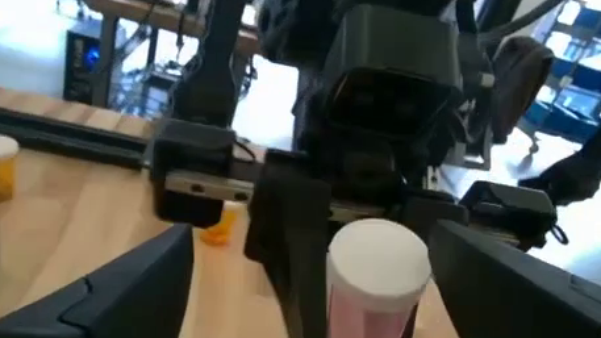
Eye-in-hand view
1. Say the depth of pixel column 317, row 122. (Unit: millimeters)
Around 195 millimeters.
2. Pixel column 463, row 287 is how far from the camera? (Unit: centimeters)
Around 9.2 centimeters.
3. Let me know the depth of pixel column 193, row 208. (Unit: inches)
Around 7.8 inches.
